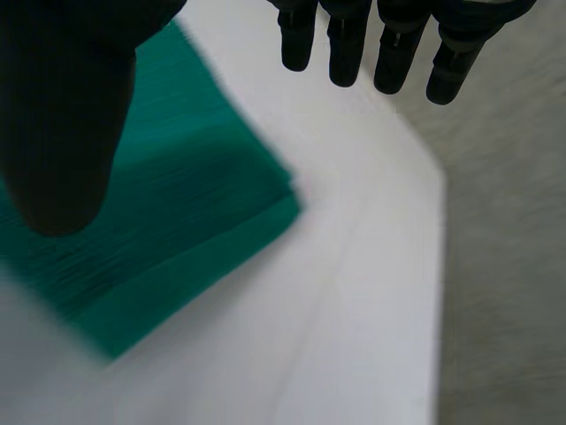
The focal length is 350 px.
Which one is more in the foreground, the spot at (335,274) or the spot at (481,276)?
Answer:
The spot at (335,274)
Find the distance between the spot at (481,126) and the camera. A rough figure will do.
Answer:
58 cm
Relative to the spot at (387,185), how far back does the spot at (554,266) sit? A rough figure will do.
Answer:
23 cm
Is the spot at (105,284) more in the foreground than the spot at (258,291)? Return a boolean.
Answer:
True
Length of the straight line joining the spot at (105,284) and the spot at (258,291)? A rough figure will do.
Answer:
9 cm
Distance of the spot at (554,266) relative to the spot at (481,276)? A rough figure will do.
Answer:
12 cm
